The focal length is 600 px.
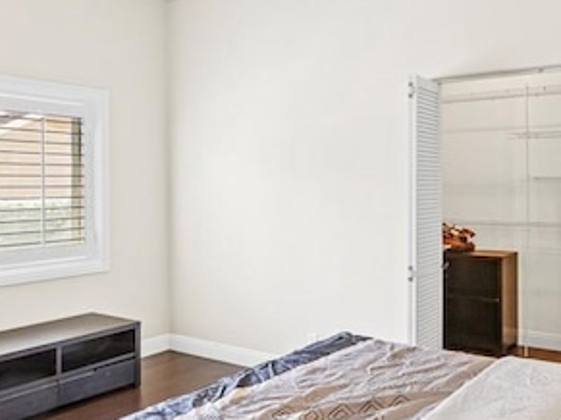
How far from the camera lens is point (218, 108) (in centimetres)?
488

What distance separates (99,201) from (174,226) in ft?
2.22

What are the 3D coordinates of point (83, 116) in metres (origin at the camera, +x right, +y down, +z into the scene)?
(-1.40, -0.69, 4.76)

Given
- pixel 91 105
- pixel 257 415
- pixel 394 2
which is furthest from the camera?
pixel 91 105

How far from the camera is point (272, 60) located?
4.51m

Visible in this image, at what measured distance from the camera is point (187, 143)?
16.9ft

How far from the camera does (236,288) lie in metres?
4.81

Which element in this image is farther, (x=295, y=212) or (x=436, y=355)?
(x=295, y=212)

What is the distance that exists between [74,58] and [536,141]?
3523mm

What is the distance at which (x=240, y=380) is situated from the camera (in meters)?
2.27

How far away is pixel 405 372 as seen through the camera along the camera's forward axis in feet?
7.34

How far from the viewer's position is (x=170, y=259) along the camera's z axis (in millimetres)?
5326

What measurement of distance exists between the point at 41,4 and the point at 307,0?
5.90 ft

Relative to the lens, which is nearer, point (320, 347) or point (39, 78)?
point (320, 347)

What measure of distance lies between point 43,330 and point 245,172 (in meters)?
1.71

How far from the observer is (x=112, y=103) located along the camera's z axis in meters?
4.90

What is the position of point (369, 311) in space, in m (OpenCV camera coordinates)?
(0.60, 0.68, 3.99)

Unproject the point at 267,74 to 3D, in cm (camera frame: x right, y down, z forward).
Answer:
(-8, -101, 455)

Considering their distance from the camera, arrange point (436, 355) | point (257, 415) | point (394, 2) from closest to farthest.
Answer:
point (257, 415) < point (436, 355) < point (394, 2)

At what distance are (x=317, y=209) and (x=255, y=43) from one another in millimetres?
1358

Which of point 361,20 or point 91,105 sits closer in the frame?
point 361,20

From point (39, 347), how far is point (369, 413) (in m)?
2.59

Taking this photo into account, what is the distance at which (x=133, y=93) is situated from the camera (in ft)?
16.5
